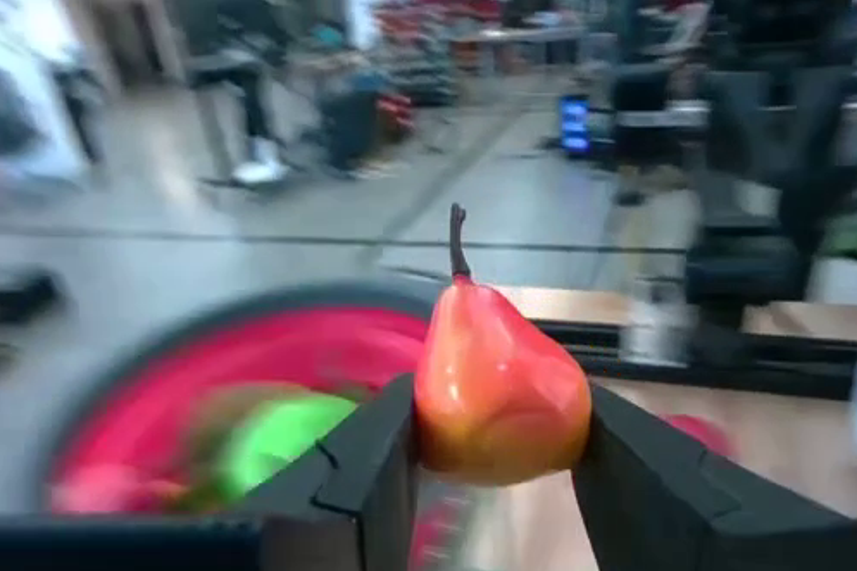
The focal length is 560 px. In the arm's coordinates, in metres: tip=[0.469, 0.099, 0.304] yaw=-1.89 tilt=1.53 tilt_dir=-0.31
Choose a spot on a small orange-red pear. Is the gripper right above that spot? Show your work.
Small orange-red pear: at (499, 387)
Spot straight below the gripper: (494, 399)
Offset right in the picture ≈ 0.001 m
Offset up in the picture ≈ -0.021 m (measured parallel to the ground, though from here the point appears above the landing spot)
Picture right, in the arm's axes = (cos(yaw), sin(yaw)) = (cos(-1.89), sin(-1.89)) = (-0.314, -0.949)
Picture up, in the arm's axes = (-sin(yaw), cos(yaw)) = (0.949, -0.314)
Move = offset right × picture right + offset up × picture up = 0.001 × (-0.314, -0.949) + (-0.021) × (0.949, -0.314) = (-0.020, 0.006) m
New position = tip + move = (0.469, 0.099) + (-0.020, 0.006) = (0.449, 0.105) m
Distance to move = √((-0.020)² + 0.006²) = 0.021 m
Lined up (within 0.02 m)? 0.021 ≥ 0.02, so no
